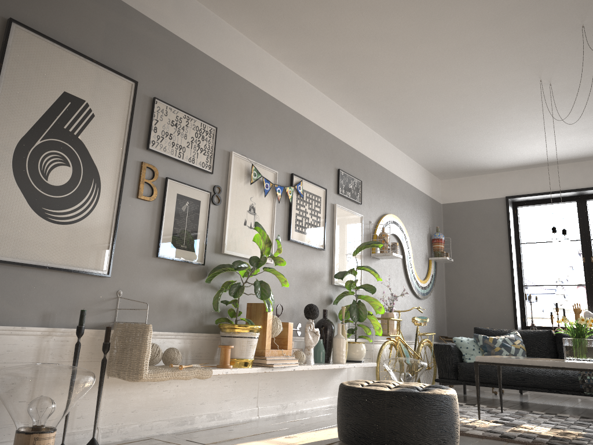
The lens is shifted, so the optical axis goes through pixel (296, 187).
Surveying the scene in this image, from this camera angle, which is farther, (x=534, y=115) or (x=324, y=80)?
(x=534, y=115)

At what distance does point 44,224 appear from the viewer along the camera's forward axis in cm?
266

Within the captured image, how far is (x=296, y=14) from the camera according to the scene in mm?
3975

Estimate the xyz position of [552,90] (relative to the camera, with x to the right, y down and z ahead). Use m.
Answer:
(2.49, -0.94, 4.98)

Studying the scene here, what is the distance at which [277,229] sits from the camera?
434 cm

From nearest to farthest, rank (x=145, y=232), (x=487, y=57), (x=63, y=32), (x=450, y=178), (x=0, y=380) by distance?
(x=0, y=380), (x=63, y=32), (x=145, y=232), (x=487, y=57), (x=450, y=178)

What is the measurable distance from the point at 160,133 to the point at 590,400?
240 inches

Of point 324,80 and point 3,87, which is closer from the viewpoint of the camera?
point 3,87

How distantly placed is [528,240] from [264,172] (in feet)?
118

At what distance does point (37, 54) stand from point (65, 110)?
0.32m

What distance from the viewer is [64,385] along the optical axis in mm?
2189

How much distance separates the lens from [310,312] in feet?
14.0

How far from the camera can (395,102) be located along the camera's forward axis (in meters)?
5.39

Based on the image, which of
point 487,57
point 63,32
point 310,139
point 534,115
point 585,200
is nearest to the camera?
point 63,32

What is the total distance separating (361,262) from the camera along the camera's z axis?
5449 mm

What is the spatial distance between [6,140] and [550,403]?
5.91 meters

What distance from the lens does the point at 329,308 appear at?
4864mm

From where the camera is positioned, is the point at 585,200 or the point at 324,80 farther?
the point at 585,200

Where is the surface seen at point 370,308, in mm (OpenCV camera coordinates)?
(797, 1306, 5530)

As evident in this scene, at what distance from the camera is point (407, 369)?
4.92m

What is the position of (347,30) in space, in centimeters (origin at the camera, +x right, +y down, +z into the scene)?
(42, -127, 416)

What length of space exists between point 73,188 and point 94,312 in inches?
27.5

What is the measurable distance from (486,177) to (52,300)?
251 inches
